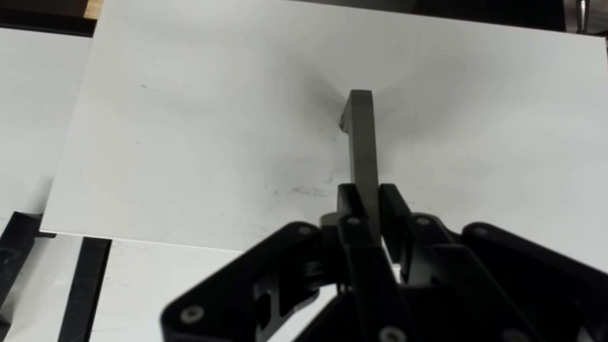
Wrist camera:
Question: Which of these two is further from the camera: the spot at pixel (249, 226), the spot at pixel (444, 26)?
Answer: The spot at pixel (444, 26).

Question: Please tell me the depth of the spot at pixel (592, 113) as seen from the camera.
Answer: 23.3 centimetres.

Question: Work out whether the spot at pixel (71, 170) or the spot at pixel (275, 251) is the more distant one.
Answer: The spot at pixel (71, 170).

Question: Could you estimate how far the spot at pixel (412, 251) is from the camera?
Answer: 12.2 centimetres.

Question: Report the depth value at the spot at pixel (345, 237).
Answer: 11.7 centimetres.

